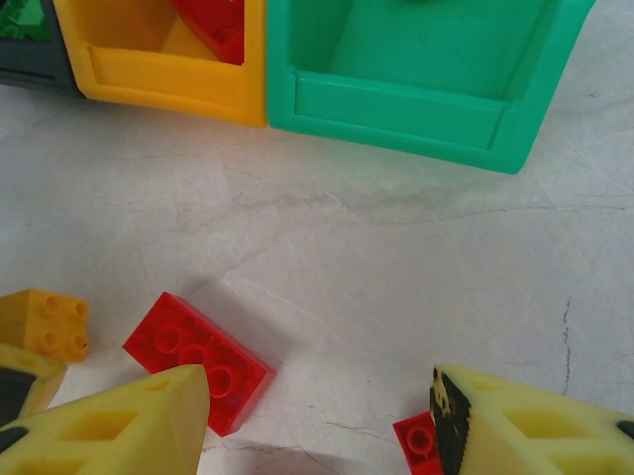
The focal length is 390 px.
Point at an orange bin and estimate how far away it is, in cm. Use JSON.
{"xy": [135, 54], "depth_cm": 20.7}
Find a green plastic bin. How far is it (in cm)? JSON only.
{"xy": [448, 79], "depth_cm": 21.6}
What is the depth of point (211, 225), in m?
0.218
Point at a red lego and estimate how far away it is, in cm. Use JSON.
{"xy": [174, 335], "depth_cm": 18.0}
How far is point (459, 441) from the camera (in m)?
0.076
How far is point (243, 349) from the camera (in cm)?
17.5
